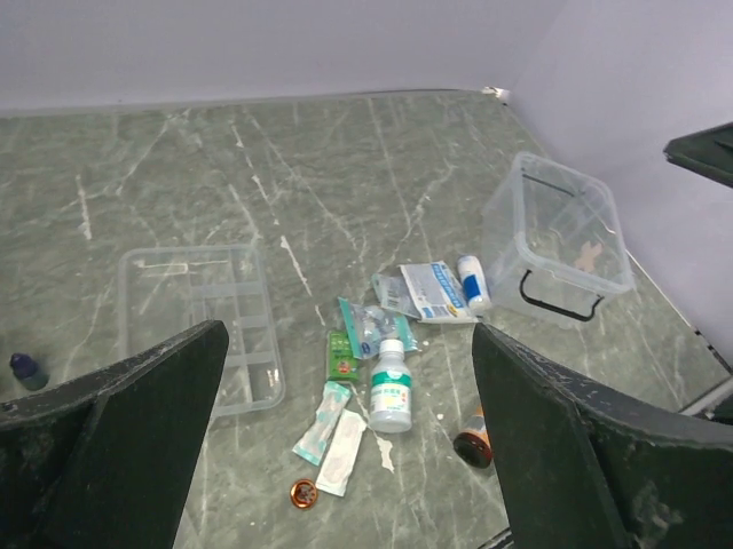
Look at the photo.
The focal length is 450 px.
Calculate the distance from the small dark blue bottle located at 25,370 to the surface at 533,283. My estimate is 58.3cm.
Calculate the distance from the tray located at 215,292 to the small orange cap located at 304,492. My estimate is 24.6cm.
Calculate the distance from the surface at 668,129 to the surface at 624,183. My estimate is 11.6cm.
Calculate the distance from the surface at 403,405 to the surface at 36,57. My estimate is 63.3cm.
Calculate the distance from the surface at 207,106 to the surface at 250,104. My estimate is 6.9cm.
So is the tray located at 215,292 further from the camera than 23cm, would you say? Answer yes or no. Yes.
